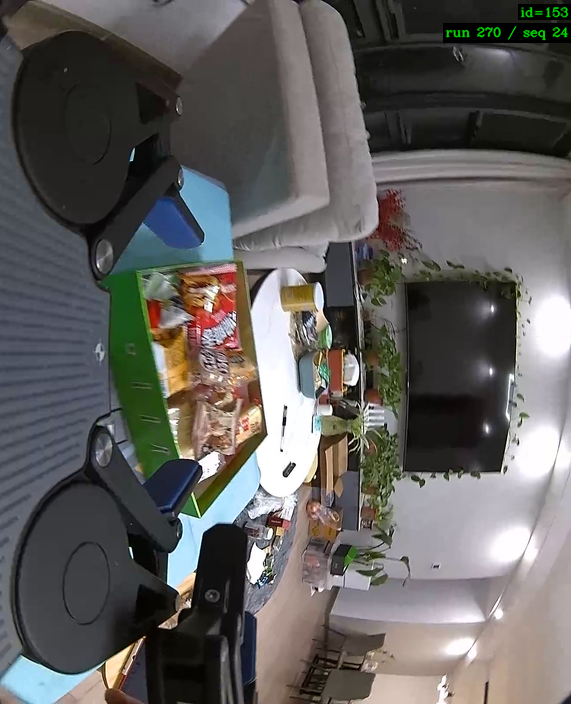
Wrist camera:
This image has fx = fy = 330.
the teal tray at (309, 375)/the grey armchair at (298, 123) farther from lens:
The teal tray.
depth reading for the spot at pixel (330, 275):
235 cm.
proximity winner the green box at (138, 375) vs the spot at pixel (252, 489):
The green box at (138, 375).
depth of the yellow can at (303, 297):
97 cm.
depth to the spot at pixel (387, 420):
255 cm.
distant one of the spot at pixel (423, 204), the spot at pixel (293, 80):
The spot at pixel (423, 204).
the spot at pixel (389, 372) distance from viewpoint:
237 cm.
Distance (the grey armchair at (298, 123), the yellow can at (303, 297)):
58 cm.
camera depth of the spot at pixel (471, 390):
224 cm.
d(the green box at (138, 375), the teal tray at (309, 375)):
84 cm.
